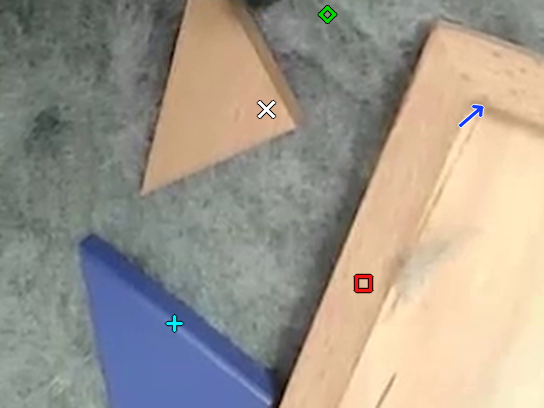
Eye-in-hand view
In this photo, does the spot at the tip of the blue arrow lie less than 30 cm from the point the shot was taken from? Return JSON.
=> {"value": true}
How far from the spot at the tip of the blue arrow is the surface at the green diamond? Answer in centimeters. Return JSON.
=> {"value_cm": 3}
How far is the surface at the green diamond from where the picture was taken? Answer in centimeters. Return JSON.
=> {"value_cm": 15}
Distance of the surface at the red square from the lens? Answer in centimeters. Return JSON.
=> {"value_cm": 16}
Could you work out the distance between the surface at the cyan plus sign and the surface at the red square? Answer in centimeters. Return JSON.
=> {"value_cm": 4}
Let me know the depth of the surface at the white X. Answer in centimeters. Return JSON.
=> {"value_cm": 15}
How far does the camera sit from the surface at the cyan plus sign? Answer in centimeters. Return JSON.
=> {"value_cm": 17}
